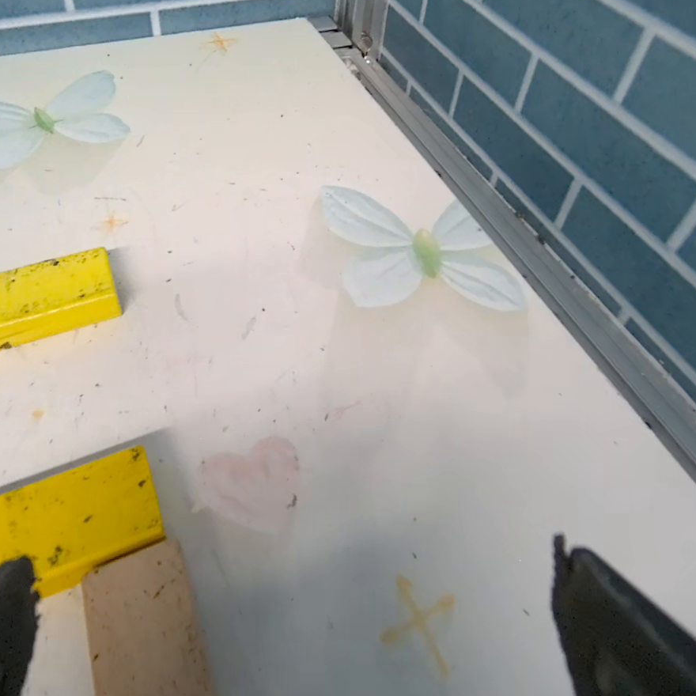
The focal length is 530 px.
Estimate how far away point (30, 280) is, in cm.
23.0
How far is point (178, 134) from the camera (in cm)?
33.1
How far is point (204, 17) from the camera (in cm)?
44.8
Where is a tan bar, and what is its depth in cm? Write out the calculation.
Location: (149, 634)
Edges: (90, 659), (201, 632)
Apparent size = sqrt((201 - 90)^2 + (659 - 632)^2) = 114 px
Actual size: about 3.0 cm
Distance = focal length * actual size / apparent size = 530 * 3.0 / 114 = 13.9 cm
